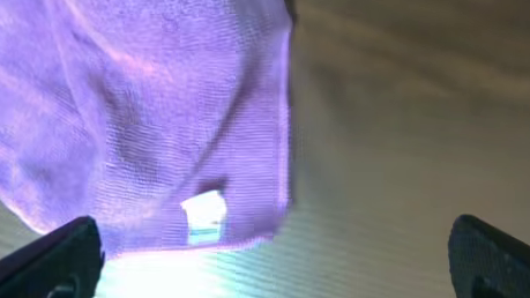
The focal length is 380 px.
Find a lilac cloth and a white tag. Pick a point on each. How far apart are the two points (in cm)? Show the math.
Lilac cloth: at (96, 72), depth ≈ 20.5 cm
White tag: at (204, 208), depth ≈ 22.1 cm
Gap in the image plane ≈ 9.7 cm
Depth gap = 22.1 - 20.5 = 1.6 cm
Distance = √(gap in the image plane² + depth gap²) = √(9.7² + 1.6²) = 9.8 cm
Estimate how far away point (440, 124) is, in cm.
20.5
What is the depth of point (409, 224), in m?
0.208
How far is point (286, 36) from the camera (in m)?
0.212
